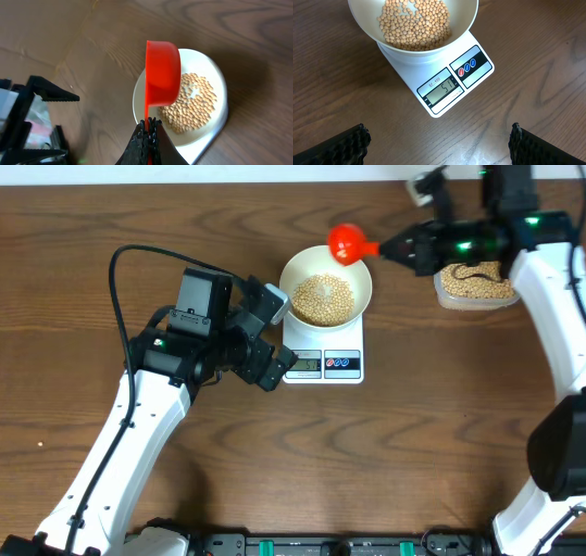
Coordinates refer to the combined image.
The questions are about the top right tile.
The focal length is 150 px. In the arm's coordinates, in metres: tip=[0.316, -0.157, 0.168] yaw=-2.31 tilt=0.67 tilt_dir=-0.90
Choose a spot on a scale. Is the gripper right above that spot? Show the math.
Scale: pixel (453, 87)
Where the gripper would land: (427, 121)
Offset right in the image ≈ 0.043 m
Offset up in the image ≈ 0.060 m
Image right, in the arm's axes = (cos(yaw), sin(yaw)) = (cos(-2.31), sin(-2.31)) = (-0.674, -0.739)
Image up, in the arm's axes = (-sin(yaw), cos(yaw)) = (0.739, -0.674)
Move = offset right * image right + offset up * image up = 0.043 * (-0.674, -0.739) + 0.060 * (0.739, -0.674) = (0.015, -0.072) m
Target = tip + move = (0.316, -0.157) + (0.015, -0.072) = (0.331, -0.229) m
Length of the move = sqrt(0.015^2 + (-0.072)^2) = 0.074 m
Lined up (within 0.02 m)? 0.074 >= 0.02, so no
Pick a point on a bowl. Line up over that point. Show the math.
Bowl: pixel (413, 26)
Where the gripper would land: (427, 121)
Offset right in the image ≈ -0.030 m
Offset up in the image ≈ 0.153 m
Image right, in the arm's axes = (cos(yaw), sin(yaw)) = (cos(-2.31), sin(-2.31)) = (-0.674, -0.739)
Image up, in the arm's axes = (-sin(yaw), cos(yaw)) = (0.739, -0.674)
Move = offset right * image right + offset up * image up = -0.030 * (-0.674, -0.739) + 0.153 * (0.739, -0.674) = (0.133, -0.081) m
Target = tip + move = (0.316, -0.157) + (0.133, -0.081) = (0.449, -0.238) m
Length of the move = sqrt(0.133^2 + (-0.081)^2) = 0.156 m
Lined up before the move (within 0.02 m)? 0.156 >= 0.02, so no
